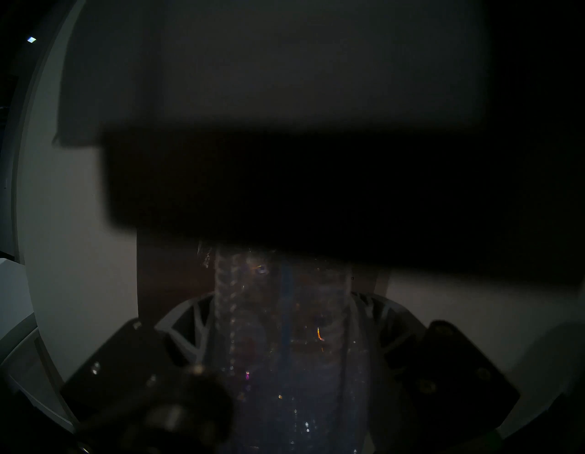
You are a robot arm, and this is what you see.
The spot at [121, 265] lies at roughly 252 millimetres from the camera.
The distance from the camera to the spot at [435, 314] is 369 millimetres.
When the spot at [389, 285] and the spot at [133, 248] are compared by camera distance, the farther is the spot at [389, 285].
